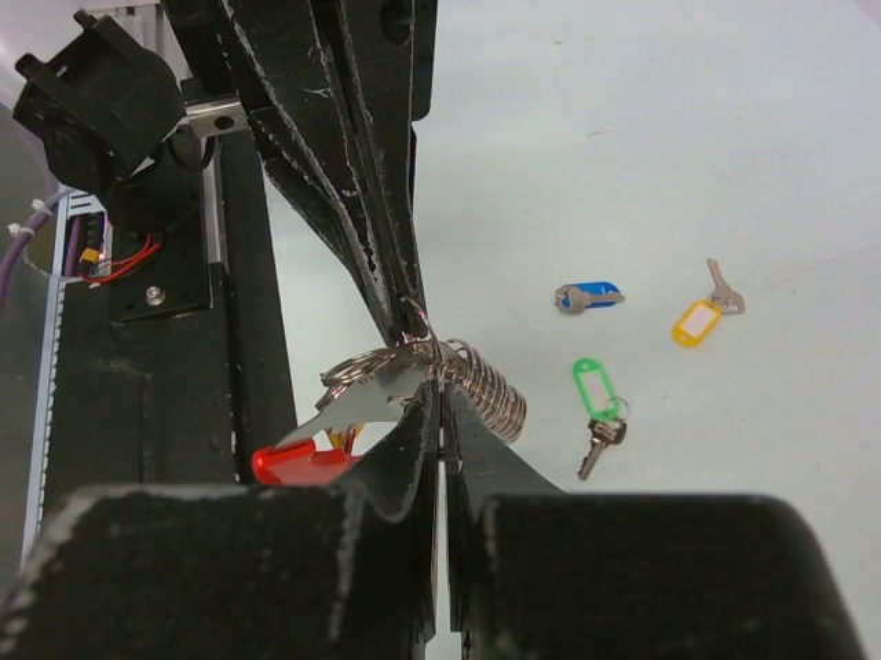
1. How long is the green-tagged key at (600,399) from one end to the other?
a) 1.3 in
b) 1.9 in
b) 1.9 in
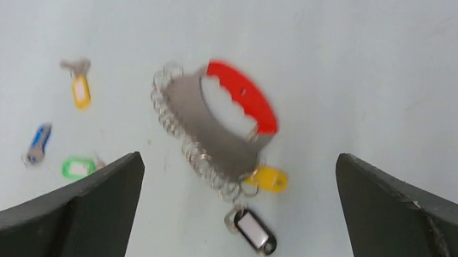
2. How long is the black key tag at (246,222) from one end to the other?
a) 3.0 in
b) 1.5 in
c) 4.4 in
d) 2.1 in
d) 2.1 in
